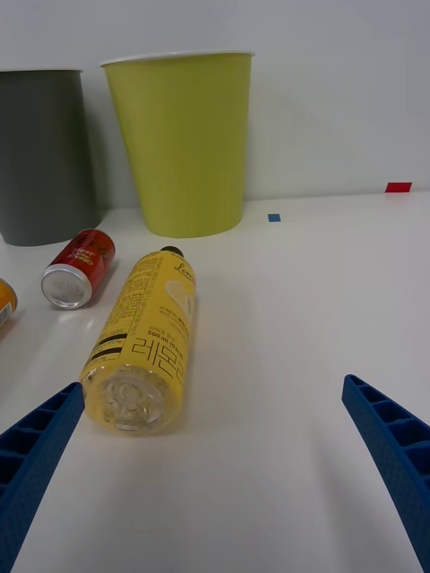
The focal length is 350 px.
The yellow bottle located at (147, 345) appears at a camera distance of 0.213 m.
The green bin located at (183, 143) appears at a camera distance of 0.452 m.
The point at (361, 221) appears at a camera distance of 0.534 m.
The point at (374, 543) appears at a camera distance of 0.168 m.
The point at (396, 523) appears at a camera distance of 0.175 m.
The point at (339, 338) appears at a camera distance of 0.302 m.
